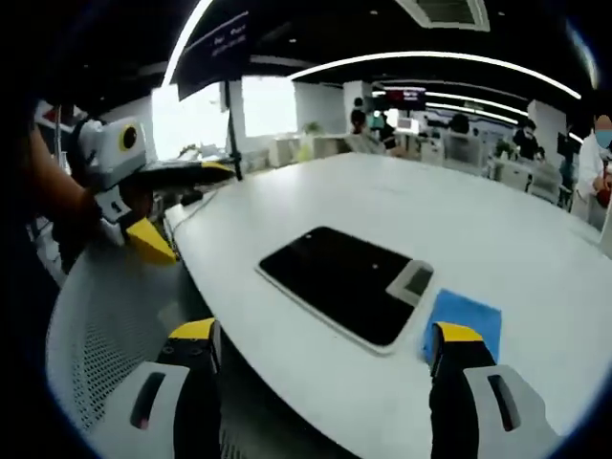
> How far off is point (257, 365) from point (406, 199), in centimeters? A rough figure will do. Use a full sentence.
The real-world distance between point (406, 199) and point (257, 365) is approximately 52 centimeters.
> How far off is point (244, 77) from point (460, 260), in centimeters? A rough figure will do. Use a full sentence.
The real-world distance between point (460, 260) and point (244, 77) is approximately 565 centimeters.
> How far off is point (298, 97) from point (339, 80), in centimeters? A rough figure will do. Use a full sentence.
The real-world distance between point (339, 80) and point (298, 97) is approximately 161 centimeters.
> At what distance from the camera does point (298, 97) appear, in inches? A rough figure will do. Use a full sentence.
The distance from the camera to point (298, 97) is 192 inches.
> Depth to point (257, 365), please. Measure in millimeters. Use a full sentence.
Point (257, 365) is at a depth of 167 millimeters.
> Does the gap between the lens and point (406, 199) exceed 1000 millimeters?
No.
